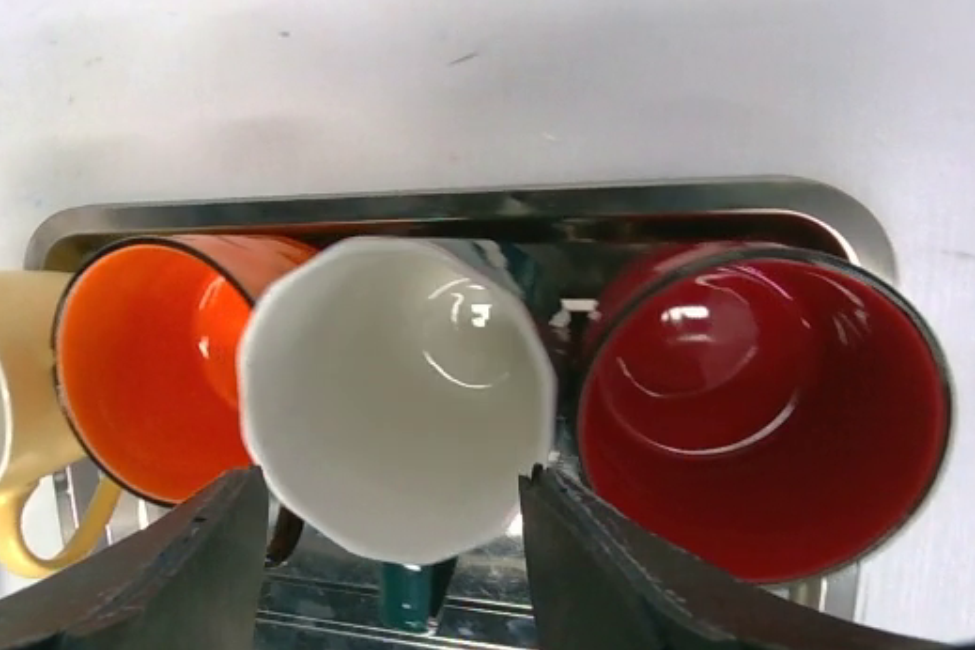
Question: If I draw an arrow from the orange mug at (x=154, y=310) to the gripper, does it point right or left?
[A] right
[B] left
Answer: A

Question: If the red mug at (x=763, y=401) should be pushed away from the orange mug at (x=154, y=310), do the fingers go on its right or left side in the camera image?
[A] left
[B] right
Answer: A

